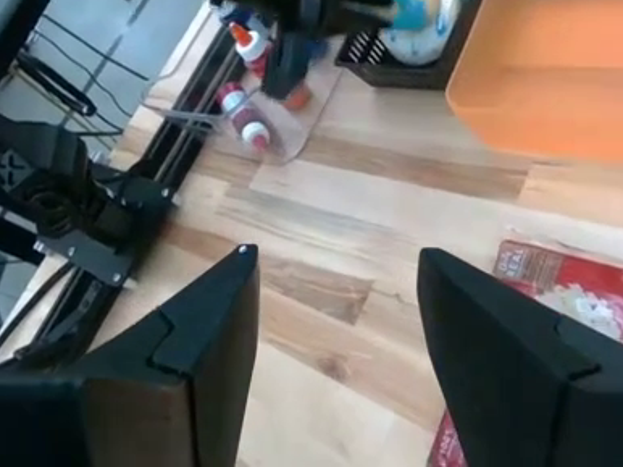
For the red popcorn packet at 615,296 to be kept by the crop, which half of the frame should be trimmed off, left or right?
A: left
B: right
A
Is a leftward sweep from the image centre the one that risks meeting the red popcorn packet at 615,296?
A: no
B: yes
A
